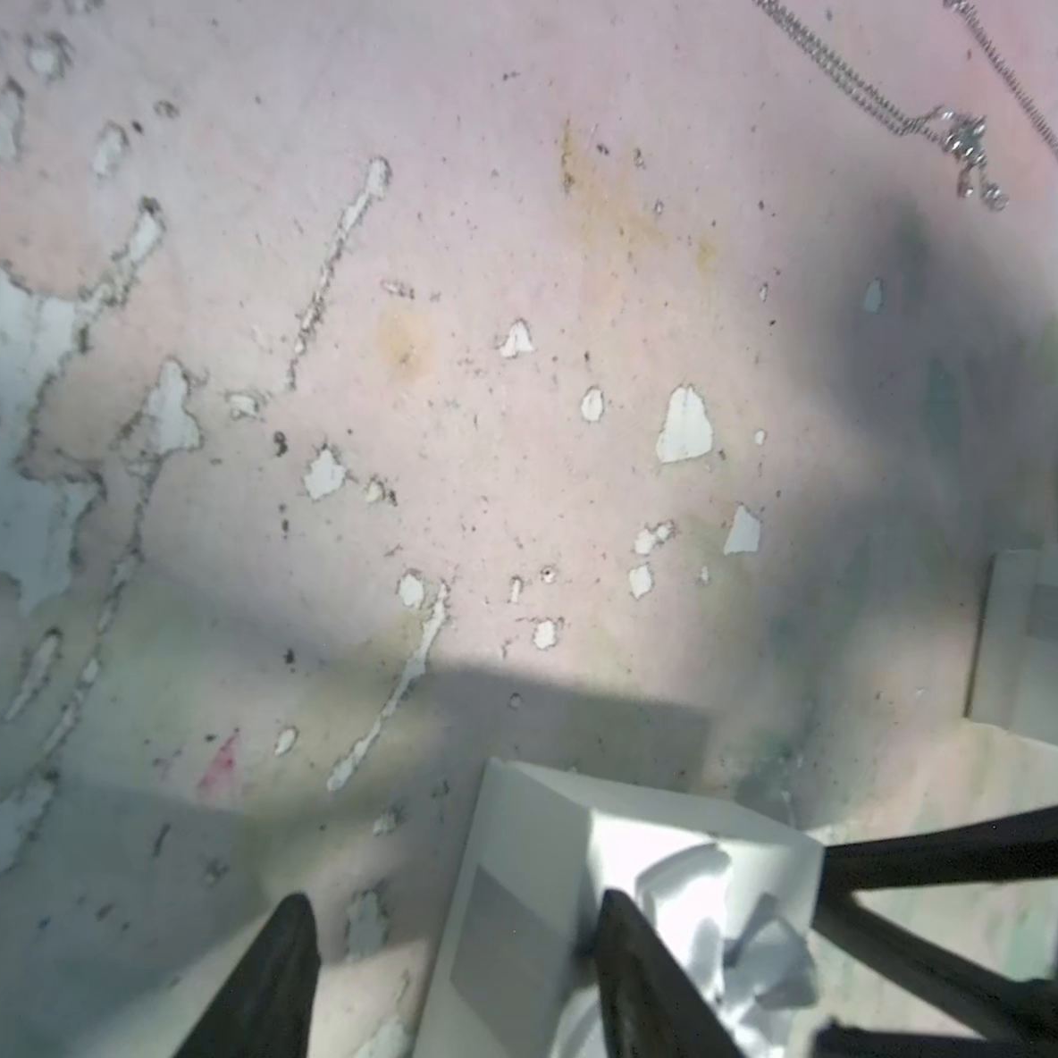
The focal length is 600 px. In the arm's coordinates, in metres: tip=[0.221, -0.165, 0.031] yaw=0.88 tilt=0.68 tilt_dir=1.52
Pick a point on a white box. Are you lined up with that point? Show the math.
White box: at (565, 840)
Where the gripper would land if lowered vertically: (399, 845)
Offset right in the image ≈ 0.018 m
Offset up in the image ≈ 0.006 m
Image right, in the arm's axes = (cos(yaw), sin(yaw)) = (cos(0.88), sin(0.88)) = (0.637, 0.771)
Image up, in the arm's axes = (-sin(yaw), cos(yaw)) = (-0.771, 0.637)
Move = offset right · image right + offset up · image up = 0.018 · (0.637, 0.771) + 0.006 · (-0.771, 0.637) = (0.007, 0.018) m
Target = tip + move = (0.221, -0.165) + (0.007, 0.018) = (0.228, -0.147) m
Distance to move = √(0.007² + 0.018²) = 0.019 m
Lined up (within 0.02 m)? 0.019 < 0.02, so yes
